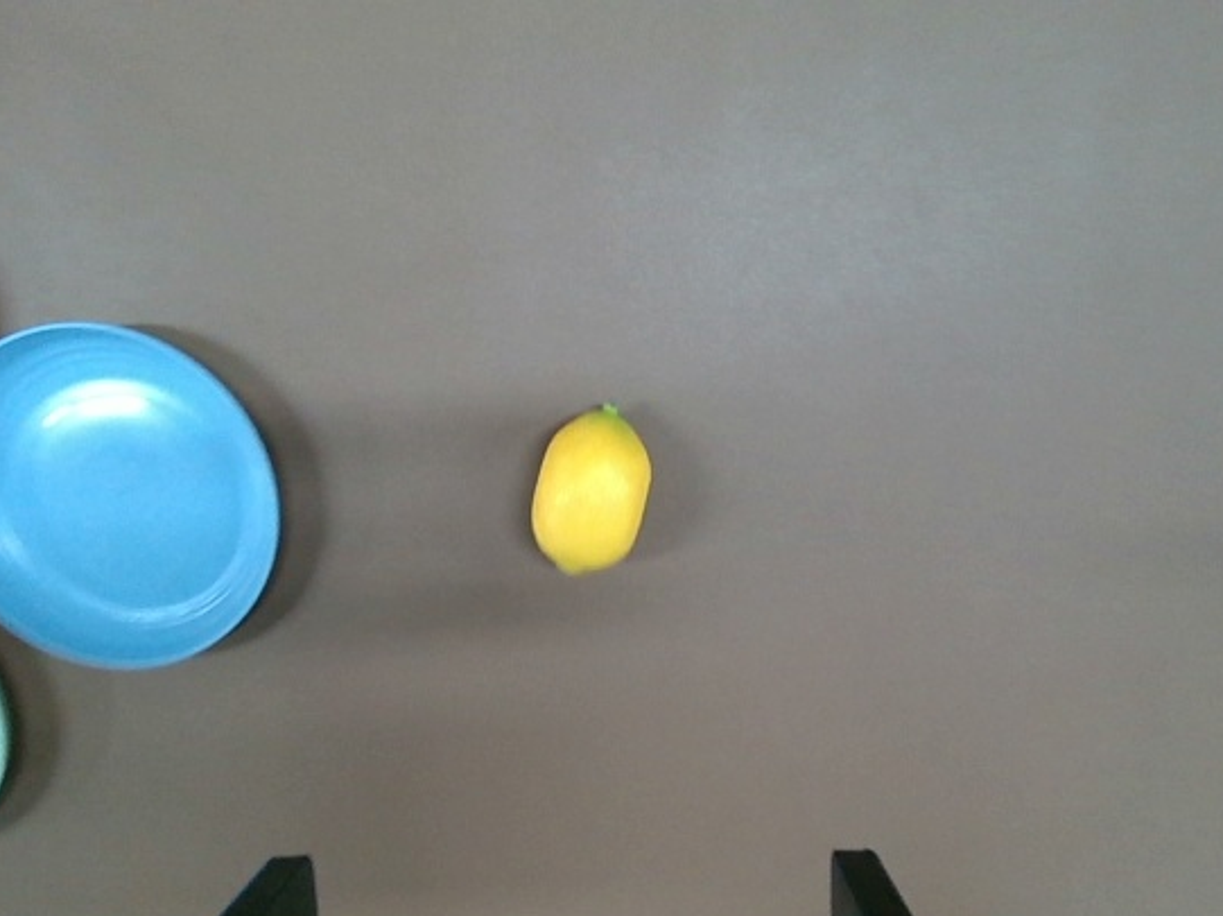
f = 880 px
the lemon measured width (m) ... 0.06
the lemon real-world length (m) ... 0.09
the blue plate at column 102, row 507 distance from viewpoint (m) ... 0.52
